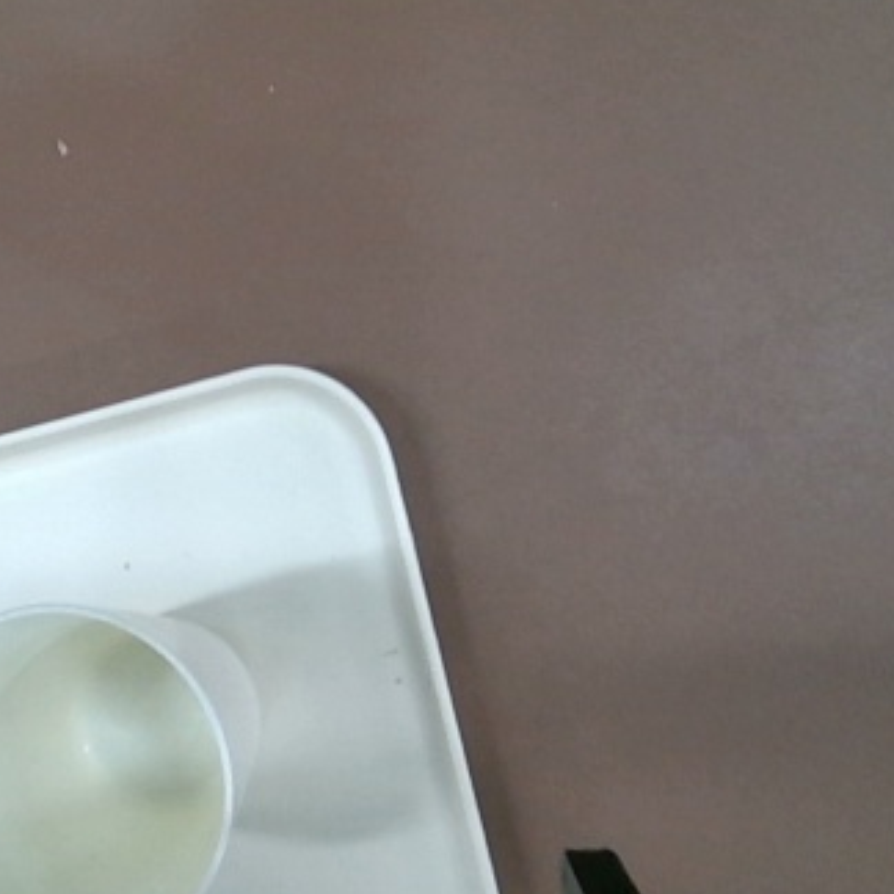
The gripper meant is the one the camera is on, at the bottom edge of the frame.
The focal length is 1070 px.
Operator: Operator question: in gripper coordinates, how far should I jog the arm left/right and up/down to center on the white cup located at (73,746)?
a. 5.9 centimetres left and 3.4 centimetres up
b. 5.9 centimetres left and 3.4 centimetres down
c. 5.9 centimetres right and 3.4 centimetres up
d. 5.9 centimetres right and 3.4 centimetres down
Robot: b
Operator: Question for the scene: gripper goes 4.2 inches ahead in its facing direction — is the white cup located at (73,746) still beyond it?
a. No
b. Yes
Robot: b
